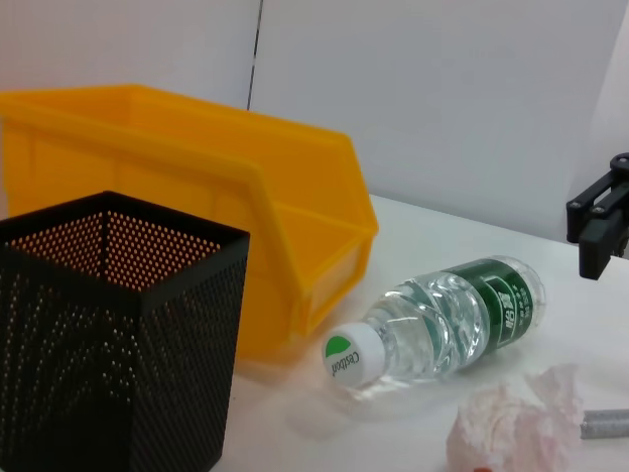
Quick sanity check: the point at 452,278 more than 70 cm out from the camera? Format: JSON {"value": false}
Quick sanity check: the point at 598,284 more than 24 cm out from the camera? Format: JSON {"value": true}
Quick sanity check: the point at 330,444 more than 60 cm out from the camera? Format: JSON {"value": false}
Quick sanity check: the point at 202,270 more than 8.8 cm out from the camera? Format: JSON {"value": true}
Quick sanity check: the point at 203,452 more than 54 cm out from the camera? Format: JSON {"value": false}
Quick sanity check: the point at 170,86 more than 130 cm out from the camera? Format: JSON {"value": false}
